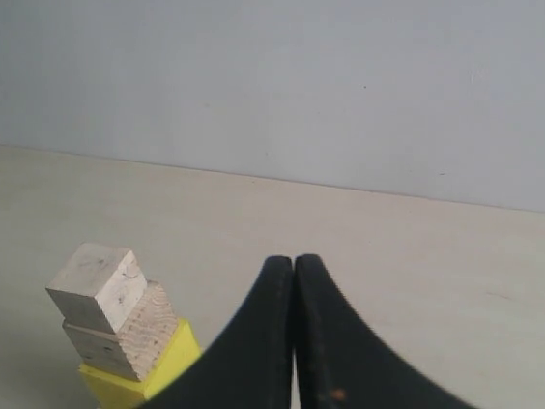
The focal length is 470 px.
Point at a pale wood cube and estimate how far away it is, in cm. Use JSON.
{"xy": [100, 283], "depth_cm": 29.8}
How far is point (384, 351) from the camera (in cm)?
7.6
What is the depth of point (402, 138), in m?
0.618
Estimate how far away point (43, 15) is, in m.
0.731
